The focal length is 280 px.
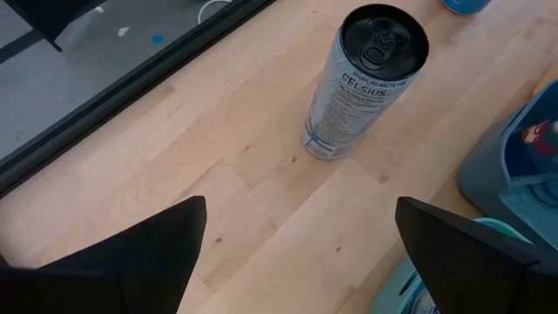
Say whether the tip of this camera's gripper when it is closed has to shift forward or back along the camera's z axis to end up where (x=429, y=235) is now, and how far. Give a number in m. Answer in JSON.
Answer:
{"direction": "back", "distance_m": 0.022}

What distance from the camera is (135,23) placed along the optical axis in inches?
53.19

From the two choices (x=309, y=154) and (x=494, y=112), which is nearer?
(x=309, y=154)

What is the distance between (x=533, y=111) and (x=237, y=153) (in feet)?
0.978

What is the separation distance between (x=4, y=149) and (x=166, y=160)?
131.7 cm

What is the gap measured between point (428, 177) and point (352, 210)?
96 mm

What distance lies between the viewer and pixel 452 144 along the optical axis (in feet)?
1.062

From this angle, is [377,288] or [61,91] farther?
[61,91]

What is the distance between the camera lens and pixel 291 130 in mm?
315

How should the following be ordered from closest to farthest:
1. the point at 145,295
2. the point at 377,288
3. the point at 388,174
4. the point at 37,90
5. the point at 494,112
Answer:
1. the point at 145,295
2. the point at 377,288
3. the point at 388,174
4. the point at 494,112
5. the point at 37,90

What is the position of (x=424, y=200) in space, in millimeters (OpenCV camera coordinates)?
(154, 44, 302)

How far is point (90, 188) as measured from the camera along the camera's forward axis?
281 millimetres

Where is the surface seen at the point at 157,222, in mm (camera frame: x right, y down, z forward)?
(-35, 18, 79)

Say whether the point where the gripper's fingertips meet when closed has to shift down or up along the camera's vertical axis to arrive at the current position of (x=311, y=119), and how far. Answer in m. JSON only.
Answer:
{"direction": "up", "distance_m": 0.056}

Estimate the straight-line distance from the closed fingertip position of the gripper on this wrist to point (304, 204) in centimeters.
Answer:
18.5

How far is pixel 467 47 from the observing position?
1.199ft

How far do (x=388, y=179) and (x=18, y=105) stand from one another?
5.075 feet

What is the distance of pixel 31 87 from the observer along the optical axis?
48.10 inches

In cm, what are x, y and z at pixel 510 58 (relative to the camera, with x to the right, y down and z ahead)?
(30.0, -13.2, 36.5)

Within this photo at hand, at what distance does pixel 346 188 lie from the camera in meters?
0.300

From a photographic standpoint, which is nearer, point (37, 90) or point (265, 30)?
point (265, 30)

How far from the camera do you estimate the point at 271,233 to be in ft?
0.924

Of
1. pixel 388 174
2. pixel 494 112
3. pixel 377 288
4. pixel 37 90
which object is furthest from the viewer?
pixel 37 90

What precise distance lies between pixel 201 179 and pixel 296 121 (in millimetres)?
120

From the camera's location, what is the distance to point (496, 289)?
65mm

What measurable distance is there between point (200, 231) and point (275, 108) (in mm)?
239

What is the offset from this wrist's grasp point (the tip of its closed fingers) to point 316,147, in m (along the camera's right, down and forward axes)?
(0.025, -0.031, 0.176)
